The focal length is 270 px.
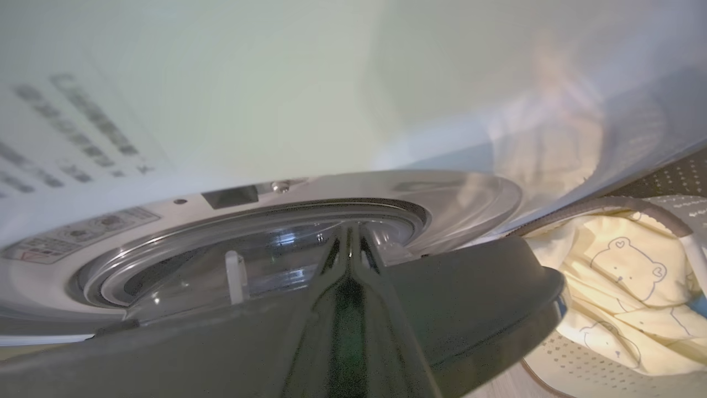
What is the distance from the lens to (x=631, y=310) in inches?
11.41

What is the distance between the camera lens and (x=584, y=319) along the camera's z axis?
319mm

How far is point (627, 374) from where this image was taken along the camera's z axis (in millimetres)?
290

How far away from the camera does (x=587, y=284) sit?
323 mm

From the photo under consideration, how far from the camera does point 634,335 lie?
286 millimetres
